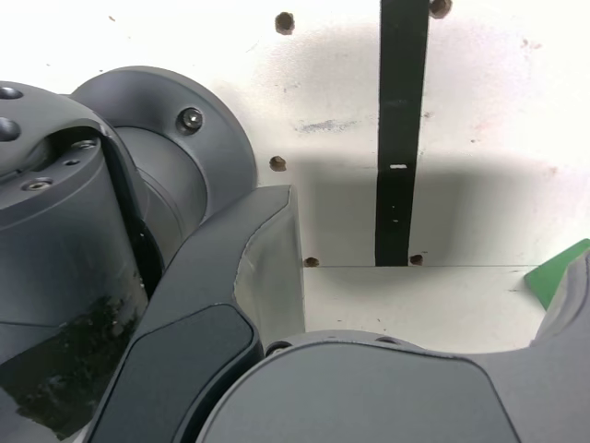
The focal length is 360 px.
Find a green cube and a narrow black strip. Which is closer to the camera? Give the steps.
Green cube: at (548, 278), depth ≈ 20.8 cm
Narrow black strip: at (402, 128), depth ≈ 17.5 cm
Comparison: 17.5 < 20.8
Answer: narrow black strip
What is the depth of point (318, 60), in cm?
16.1
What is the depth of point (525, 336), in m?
0.249
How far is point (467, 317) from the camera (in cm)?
24.4
